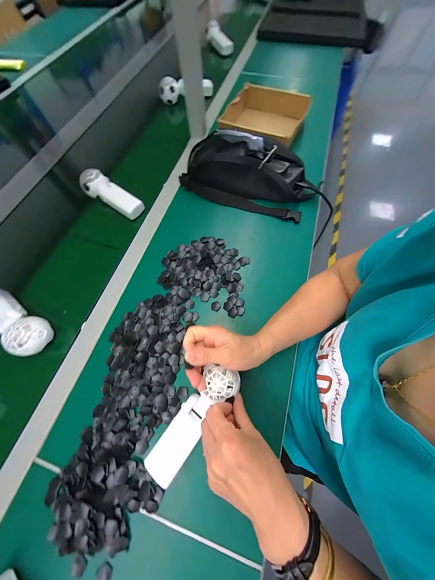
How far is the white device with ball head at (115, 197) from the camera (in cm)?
45.2
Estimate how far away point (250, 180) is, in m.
0.394
